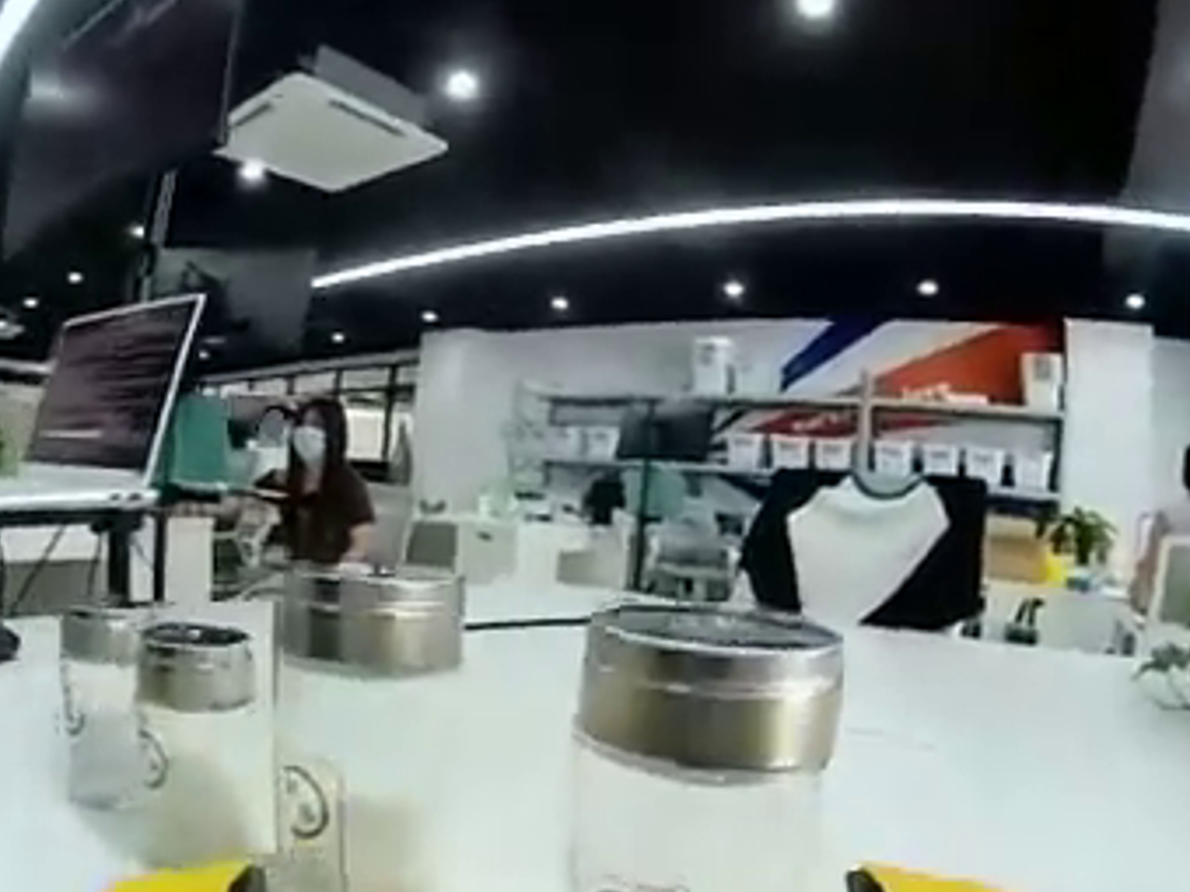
If the aim is to nudge the seasoning bottle at (708,704) so it ends up nearer the metal lid at (365,617), should the gripper contact the seasoning bottle at (708,704) on its right or left side from the camera's perspective?
(A) left
(B) right
B
Suppose a calibration error shifted a marker from the seasoning bottle at (708,704) to the metal lid at (365,617). In which direction is the shift, right or left?
(A) left
(B) right
A
